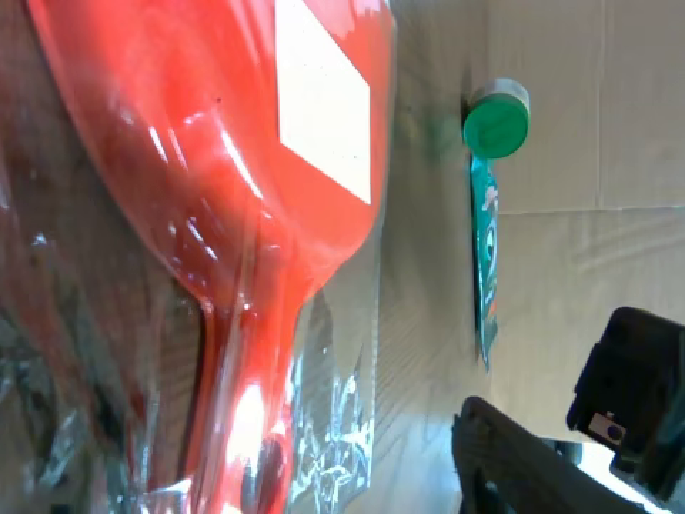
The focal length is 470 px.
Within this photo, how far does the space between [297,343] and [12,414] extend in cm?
11.9

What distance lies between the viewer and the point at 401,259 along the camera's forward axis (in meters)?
0.342

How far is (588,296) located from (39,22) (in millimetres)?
871

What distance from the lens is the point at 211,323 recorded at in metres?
0.138

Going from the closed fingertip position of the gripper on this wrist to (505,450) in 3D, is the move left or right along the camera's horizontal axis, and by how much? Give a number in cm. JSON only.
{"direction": "right", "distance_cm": 3.4}

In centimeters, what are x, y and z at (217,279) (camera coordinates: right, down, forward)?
(-3.7, 0.7, 13.6)

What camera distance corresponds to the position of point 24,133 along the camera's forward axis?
87 millimetres

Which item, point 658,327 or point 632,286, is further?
point 632,286

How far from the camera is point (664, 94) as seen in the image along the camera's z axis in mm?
729

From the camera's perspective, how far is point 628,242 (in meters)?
0.778

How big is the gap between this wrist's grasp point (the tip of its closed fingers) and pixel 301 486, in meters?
0.112

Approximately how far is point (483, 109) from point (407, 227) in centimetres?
24.2

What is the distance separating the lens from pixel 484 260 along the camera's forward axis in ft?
2.153

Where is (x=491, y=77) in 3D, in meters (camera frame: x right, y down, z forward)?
(0.255, -0.308, 0.817)

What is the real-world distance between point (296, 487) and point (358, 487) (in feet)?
0.248

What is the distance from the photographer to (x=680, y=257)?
2.476 feet

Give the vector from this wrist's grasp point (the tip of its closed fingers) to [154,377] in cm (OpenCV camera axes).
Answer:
(-4.0, -0.3, 2.1)

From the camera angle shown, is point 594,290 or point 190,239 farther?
point 594,290

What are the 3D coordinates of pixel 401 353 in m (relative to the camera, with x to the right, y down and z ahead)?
(0.041, 0.068, 0.332)

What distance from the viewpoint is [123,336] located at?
10.8 centimetres

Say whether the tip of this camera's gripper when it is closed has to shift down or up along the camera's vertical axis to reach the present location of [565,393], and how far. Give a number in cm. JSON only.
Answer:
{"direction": "down", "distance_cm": 20.6}

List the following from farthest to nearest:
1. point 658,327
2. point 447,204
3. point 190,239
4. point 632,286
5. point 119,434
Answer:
point 632,286, point 447,204, point 658,327, point 190,239, point 119,434

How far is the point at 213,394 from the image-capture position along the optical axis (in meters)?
0.136

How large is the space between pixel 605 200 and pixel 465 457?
808 millimetres

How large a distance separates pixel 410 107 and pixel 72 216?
0.294m

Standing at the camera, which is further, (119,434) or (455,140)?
(455,140)

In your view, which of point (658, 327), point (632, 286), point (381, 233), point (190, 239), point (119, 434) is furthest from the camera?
point (632, 286)
